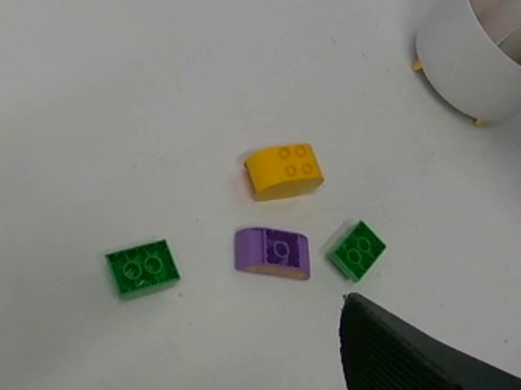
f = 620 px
Seen from the wrist camera, is moving the green brick near x=145, y=271 toward the yellow brick near x=282, y=170 a move to the right or to the left? Right.
would moving the gripper left put more distance between it and the purple brick near x=265, y=252? (yes/no) Yes.
Which way does the yellow brick near x=282, y=170 have to go in the picture to reach the purple brick near x=265, y=252? Up or down? Down.
Picture the gripper moving 36 centimetres forward the way it points: would its fingertips end up past the purple brick near x=265, y=252? (yes/no) Yes.
